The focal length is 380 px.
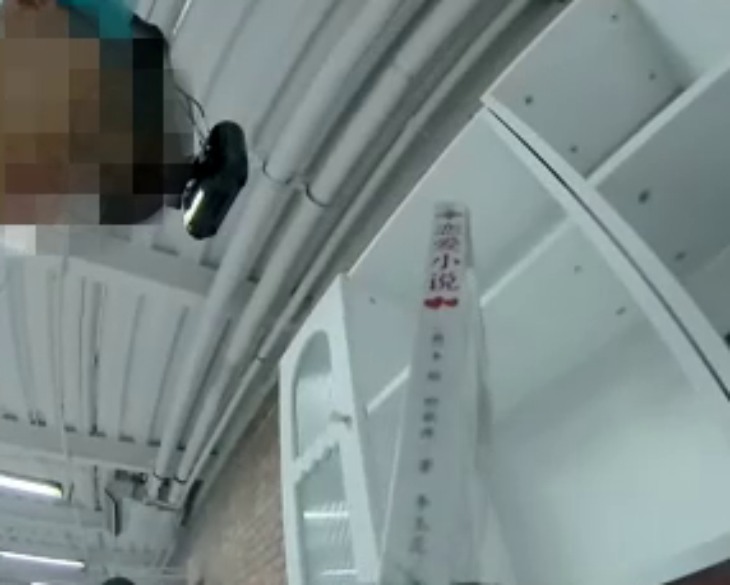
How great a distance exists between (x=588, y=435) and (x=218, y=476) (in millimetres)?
2657

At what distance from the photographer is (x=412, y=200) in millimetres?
684

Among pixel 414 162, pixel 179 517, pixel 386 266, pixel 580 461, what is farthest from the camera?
pixel 179 517

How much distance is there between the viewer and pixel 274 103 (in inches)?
59.06

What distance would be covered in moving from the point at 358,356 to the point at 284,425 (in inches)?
10.82

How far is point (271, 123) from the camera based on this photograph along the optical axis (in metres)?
1.548

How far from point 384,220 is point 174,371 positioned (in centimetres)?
172.6

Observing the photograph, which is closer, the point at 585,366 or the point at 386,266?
the point at 585,366

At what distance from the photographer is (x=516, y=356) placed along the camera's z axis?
1.620ft

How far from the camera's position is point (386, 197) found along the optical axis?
1421 millimetres

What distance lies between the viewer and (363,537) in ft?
1.383

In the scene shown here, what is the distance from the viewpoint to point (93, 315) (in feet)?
6.512

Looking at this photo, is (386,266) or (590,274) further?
(386,266)

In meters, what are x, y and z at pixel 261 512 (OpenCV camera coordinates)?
(-0.518, 1.001, 1.604)

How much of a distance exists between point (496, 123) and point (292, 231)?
0.958 metres

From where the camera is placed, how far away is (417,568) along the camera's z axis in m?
0.076

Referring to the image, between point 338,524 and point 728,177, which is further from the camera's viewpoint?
point 338,524

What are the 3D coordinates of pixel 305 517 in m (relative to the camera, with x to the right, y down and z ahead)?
(-0.115, 0.382, 0.594)

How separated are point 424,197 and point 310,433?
47.5cm

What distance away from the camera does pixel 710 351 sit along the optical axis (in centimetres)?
19.7

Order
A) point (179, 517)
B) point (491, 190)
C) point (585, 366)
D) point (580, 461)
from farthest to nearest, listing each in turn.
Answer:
point (179, 517) → point (491, 190) → point (585, 366) → point (580, 461)

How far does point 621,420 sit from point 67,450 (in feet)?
11.337

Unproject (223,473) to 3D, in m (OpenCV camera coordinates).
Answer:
(-1.005, 1.187, 2.392)
